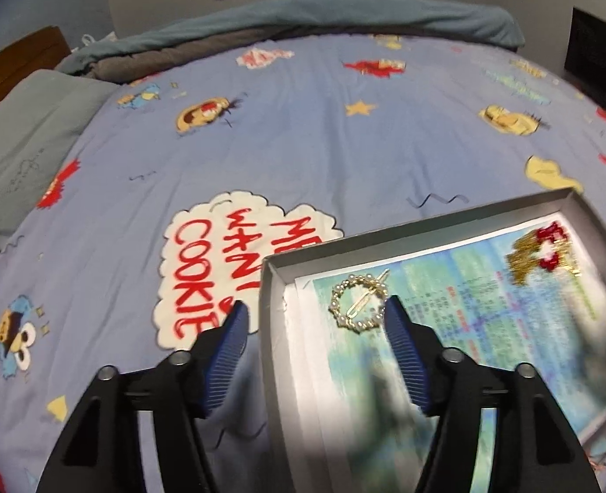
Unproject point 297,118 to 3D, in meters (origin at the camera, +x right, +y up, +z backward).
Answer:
(-0.009, 0.169, -0.331)

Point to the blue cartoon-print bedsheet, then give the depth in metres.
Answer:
[317,143], 0.289 metres

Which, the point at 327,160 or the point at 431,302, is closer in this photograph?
the point at 431,302

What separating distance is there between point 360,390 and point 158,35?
1.055 m

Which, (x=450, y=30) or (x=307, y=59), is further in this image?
(x=450, y=30)

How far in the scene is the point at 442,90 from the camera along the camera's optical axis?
35.9 cm

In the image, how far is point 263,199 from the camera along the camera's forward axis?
0.792ft

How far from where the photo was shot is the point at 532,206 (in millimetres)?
168

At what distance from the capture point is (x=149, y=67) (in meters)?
0.631

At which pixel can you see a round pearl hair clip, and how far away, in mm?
[359,304], 173 mm

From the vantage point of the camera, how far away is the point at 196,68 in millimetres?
568

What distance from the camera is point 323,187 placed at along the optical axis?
0.243 metres

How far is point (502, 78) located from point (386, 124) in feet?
1.436

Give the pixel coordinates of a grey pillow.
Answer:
(19,143)

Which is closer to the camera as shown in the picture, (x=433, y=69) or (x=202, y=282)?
(x=202, y=282)

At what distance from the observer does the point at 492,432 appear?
0.104 m

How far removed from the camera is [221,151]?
0.303m

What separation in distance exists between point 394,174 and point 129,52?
978mm

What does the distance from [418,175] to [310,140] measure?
13.0 centimetres

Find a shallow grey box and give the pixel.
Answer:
(269,297)

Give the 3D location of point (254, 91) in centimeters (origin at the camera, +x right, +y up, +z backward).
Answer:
(-8.8, 26.8, -40.9)
